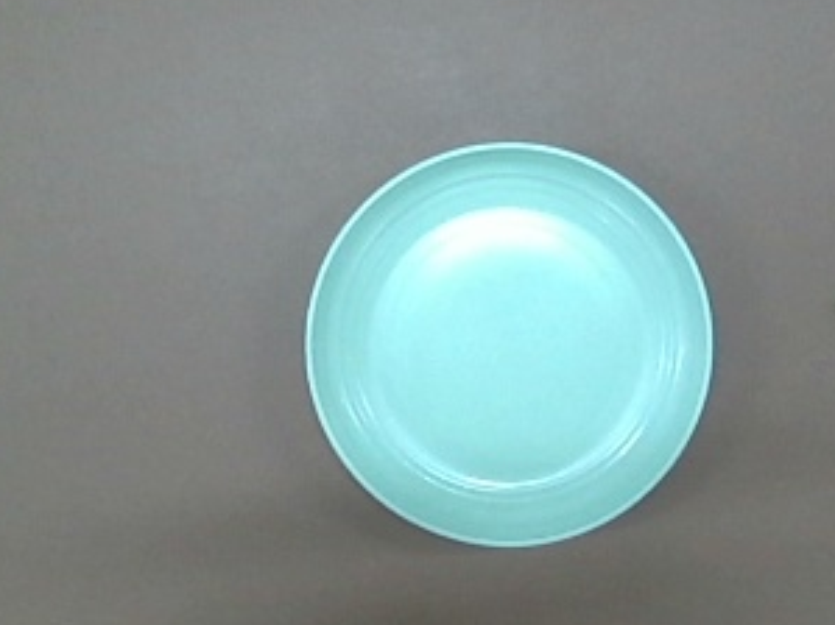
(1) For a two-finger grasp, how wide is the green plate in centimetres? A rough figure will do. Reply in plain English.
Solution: I'd estimate 20 centimetres.
